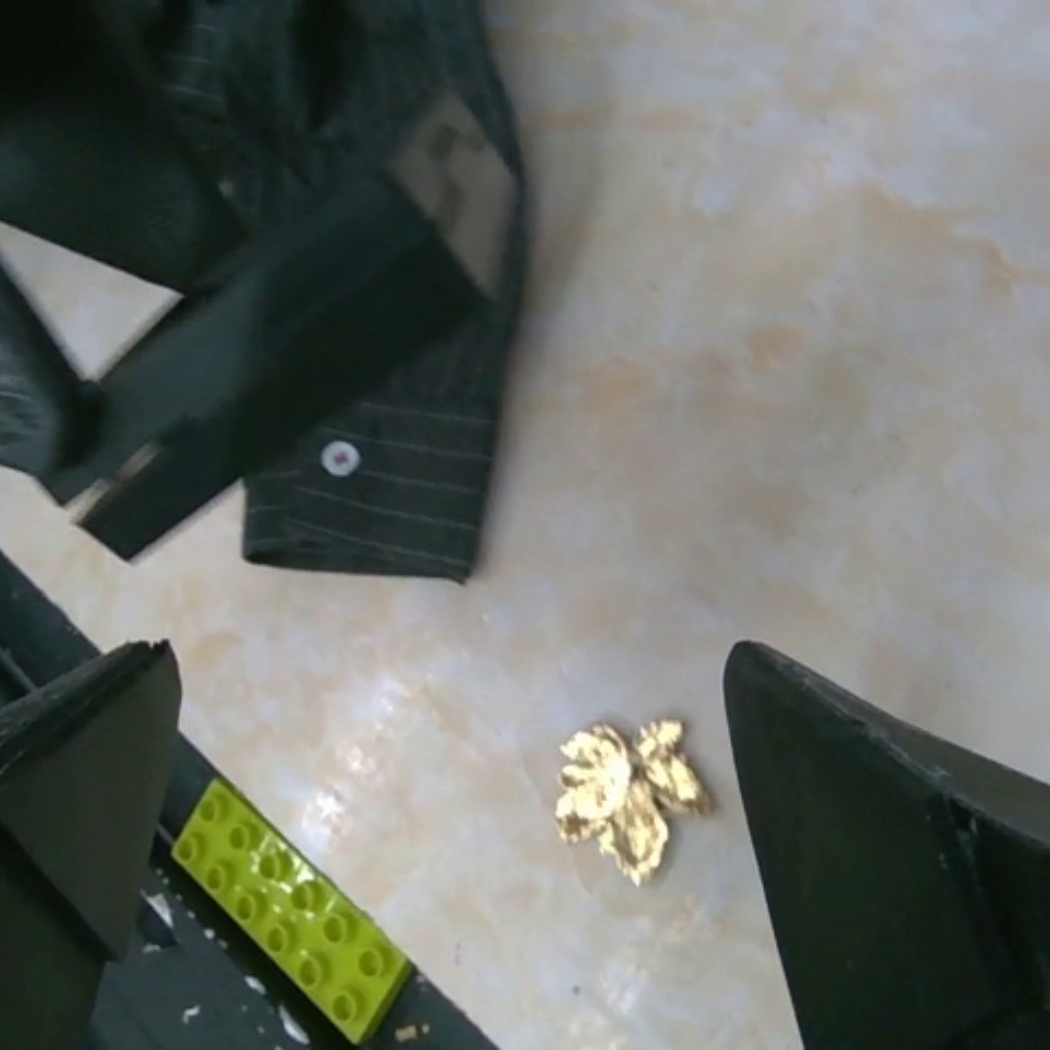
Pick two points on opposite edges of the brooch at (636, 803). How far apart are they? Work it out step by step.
Physical size ~ 4.2 cm
Edges: (556, 811), (708, 796)
Size in pixels = sqrt((708 - 556)**2 + (811 - 796)**2) = 153 px
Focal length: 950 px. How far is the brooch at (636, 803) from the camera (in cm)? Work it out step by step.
Depth = focal length * physical size / size in pixels = 950 * 4.2 / 153 = 26.1 cm
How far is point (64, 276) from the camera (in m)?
0.42
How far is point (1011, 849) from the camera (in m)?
0.07
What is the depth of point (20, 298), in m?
0.12
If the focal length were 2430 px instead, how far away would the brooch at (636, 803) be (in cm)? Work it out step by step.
Depth = focal length * physical size / size in pixels = 2430 * 4.2 / 153 = 66.7 cm
